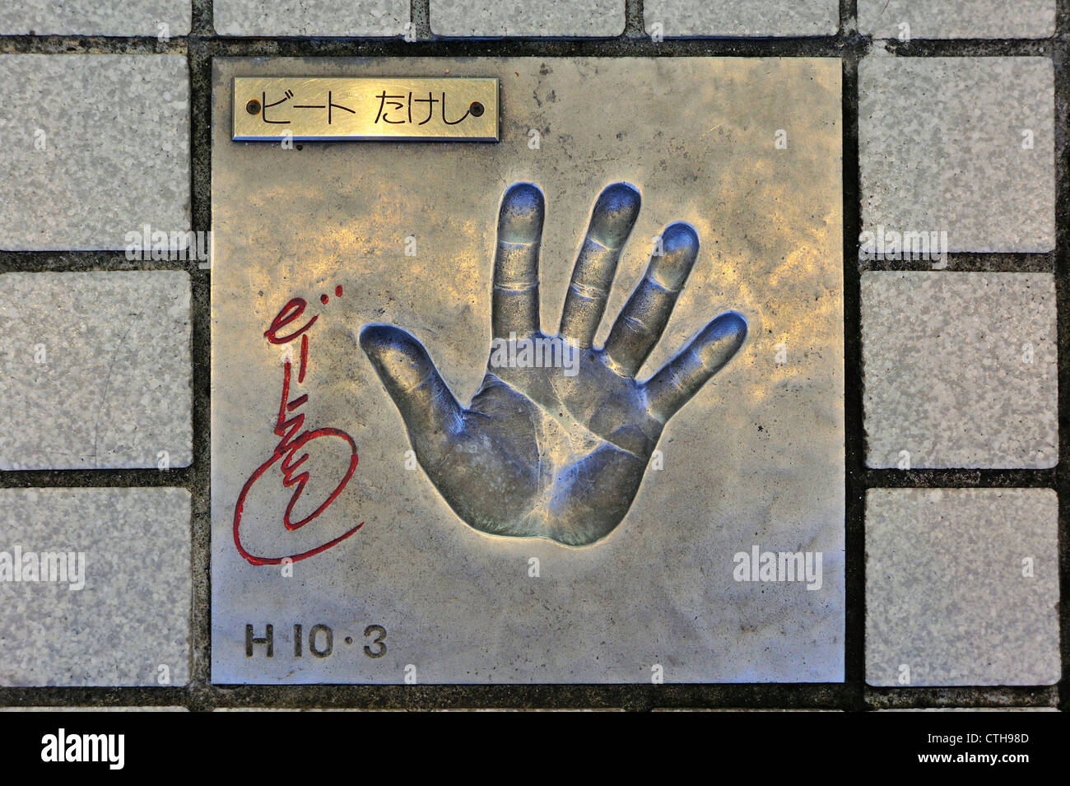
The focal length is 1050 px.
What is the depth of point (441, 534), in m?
0.510
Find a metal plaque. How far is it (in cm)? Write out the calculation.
Location: (532, 379)
Opposite edges: (215, 546), (840, 211)
Apparent size = sqrt((840 - 215)^2 + (546 - 211)^2) = 709 px
True size: about 34.4 cm
Depth = focal length * true size / apparent size = 1050 * 34.4 / 709 = 50.9 cm
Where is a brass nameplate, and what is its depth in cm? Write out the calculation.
Location: (365, 109)
Opposite edges: (234, 107), (495, 109)
Apparent size = sqrt((495 - 234)^2 + (109 - 107)^2) = 261 px
True size: about 12.6 cm
Depth = focal length * true size / apparent size = 1050 * 12.6 / 261 = 50.7 cm
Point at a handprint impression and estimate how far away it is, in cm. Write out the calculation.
Location: (553, 411)
Opposite edges: (460, 517), (672, 225)
Apparent size = sqrt((672 - 460)^2 + (517 - 225)^2) = 361 px
True size: about 17.4 cm
Depth = focal length * true size / apparent size = 1050 * 17.4 / 361 = 50.6 cm
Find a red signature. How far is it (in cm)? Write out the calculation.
Location: (295, 440)
Opposite edges: (292, 560), (299, 297)
Apparent size = sqrt((299 - 292)^2 + (560 - 297)^2) = 263 px
True size: about 12.8 cm
Depth = focal length * true size / apparent size = 1050 * 12.8 / 263 = 51.1 cm
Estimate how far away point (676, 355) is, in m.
0.511
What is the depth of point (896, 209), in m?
0.510
